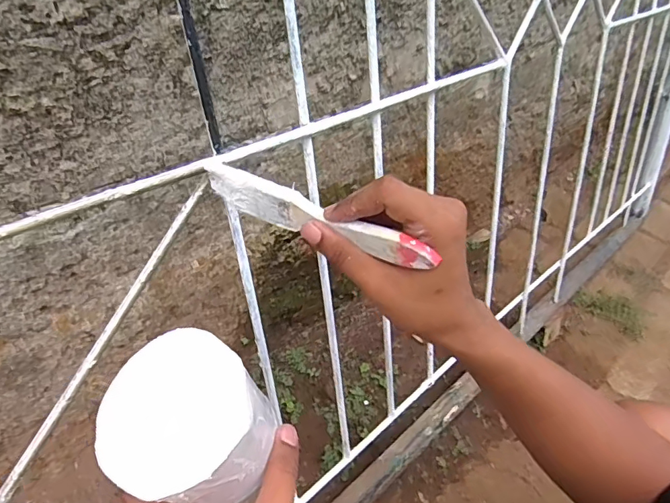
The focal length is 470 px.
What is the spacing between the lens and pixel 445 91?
1.086 m

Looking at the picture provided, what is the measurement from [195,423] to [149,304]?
0.555 meters

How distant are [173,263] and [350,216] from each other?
0.557 metres

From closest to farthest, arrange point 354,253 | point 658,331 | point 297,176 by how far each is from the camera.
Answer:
point 354,253 → point 297,176 → point 658,331

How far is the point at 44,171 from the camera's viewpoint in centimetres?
57.2

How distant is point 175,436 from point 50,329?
21.39 inches

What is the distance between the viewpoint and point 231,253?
82.9 cm

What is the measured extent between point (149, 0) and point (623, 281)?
118.6 cm

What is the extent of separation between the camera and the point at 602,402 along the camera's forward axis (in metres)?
0.359

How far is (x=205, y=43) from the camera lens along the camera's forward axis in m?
0.628

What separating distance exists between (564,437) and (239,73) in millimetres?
610

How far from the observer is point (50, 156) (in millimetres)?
567

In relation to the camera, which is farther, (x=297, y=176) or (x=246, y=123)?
(x=297, y=176)

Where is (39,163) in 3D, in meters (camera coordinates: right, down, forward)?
(-0.364, -0.109, 0.564)

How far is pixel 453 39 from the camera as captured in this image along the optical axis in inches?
39.50

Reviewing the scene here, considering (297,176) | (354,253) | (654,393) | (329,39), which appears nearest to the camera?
(354,253)

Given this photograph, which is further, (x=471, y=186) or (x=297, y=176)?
(x=471, y=186)

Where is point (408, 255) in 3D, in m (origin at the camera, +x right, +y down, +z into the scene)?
(0.044, 0.003, 0.285)

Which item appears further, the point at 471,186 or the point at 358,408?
the point at 471,186

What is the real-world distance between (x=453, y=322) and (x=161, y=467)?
7.61 inches

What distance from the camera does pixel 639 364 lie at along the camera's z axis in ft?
3.343

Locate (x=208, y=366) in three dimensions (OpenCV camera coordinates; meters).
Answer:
(-0.071, 0.064, 0.259)

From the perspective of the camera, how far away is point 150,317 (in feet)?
2.478
